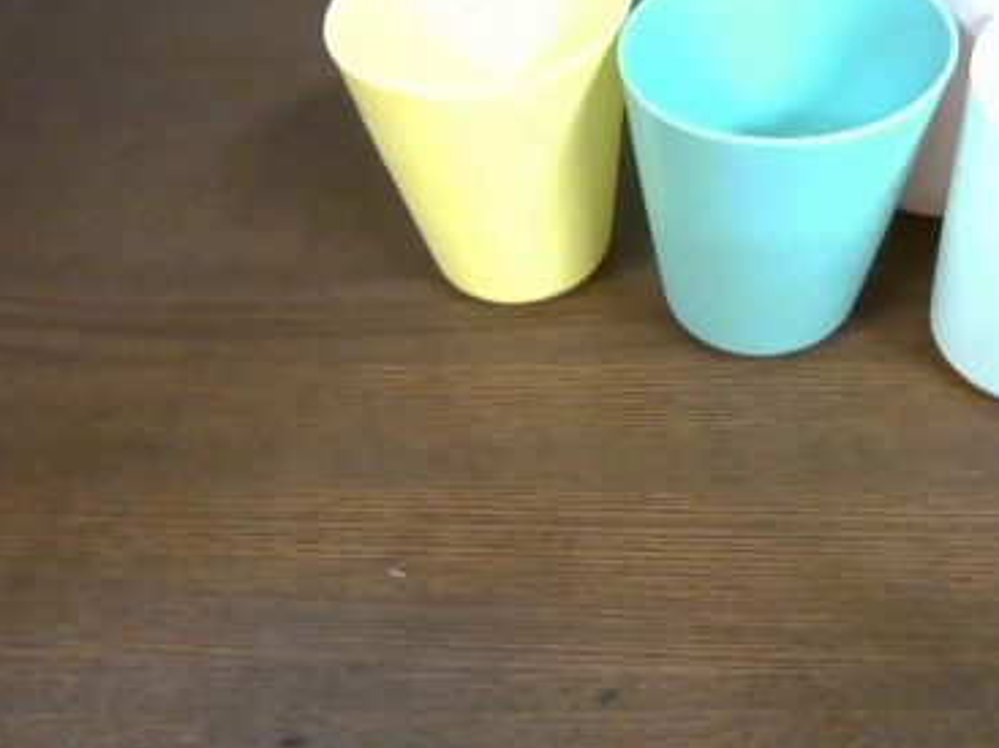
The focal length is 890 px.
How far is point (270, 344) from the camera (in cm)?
28.0
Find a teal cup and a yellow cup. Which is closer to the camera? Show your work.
Teal cup: pixel (785, 82), depth ≈ 24.6 cm
Yellow cup: pixel (472, 140), depth ≈ 21.7 cm
Depths: 21.7 < 24.6
Closer: yellow cup
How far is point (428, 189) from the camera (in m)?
0.238
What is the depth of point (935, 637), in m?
0.213
